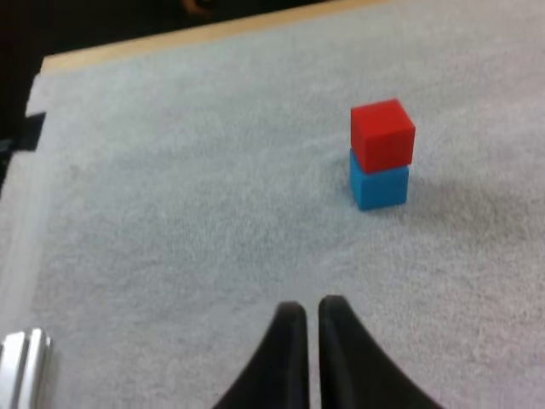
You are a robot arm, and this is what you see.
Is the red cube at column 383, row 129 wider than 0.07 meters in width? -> No
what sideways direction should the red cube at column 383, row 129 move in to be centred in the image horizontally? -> left
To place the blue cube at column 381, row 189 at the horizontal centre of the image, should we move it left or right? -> left
